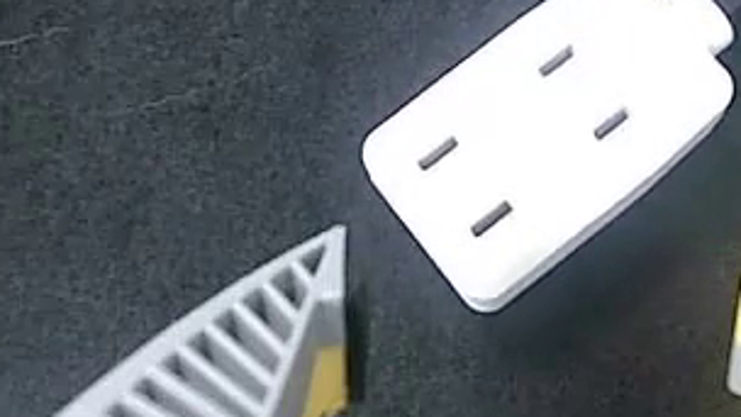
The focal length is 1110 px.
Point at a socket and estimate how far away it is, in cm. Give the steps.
Pixel: (549, 132)
Opposite edges: (415, 236), (715, 2)
Span in the image = √((715 - 415)² + (236 - 2)²) = 380 px
Physical span ≈ 5.5 cm
Distance = focal length · physical span / span in the image = 1110 · 5.5 / 380 = 16.1 cm
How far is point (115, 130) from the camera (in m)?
0.181
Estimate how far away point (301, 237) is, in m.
0.173
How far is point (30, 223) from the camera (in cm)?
17.8
